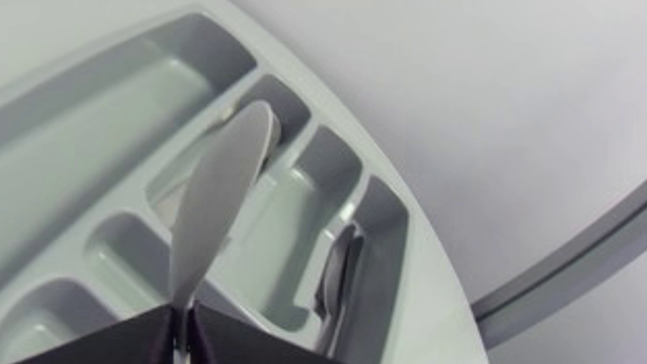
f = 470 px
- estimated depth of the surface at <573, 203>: 745 millimeters
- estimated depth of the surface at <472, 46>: 645 millimeters
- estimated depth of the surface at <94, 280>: 187 millimeters
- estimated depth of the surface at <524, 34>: 622 millimeters
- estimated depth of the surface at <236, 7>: 629 millimeters
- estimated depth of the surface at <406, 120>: 720 millimeters
